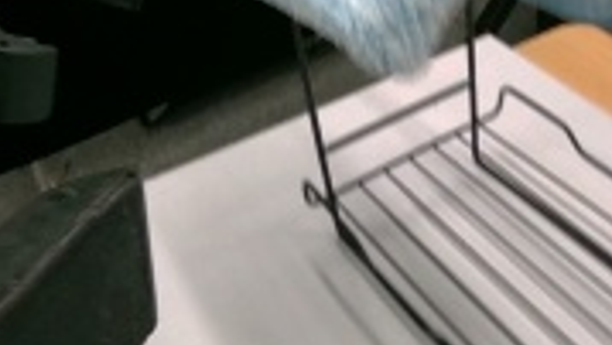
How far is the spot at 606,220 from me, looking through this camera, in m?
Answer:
~0.42 m.
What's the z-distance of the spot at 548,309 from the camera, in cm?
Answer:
~38 cm.
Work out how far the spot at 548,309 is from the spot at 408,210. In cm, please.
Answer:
~11 cm.
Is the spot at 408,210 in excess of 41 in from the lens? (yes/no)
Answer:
No.
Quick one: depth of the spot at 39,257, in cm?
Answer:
~7 cm.
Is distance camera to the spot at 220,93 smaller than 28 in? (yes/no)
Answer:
No.
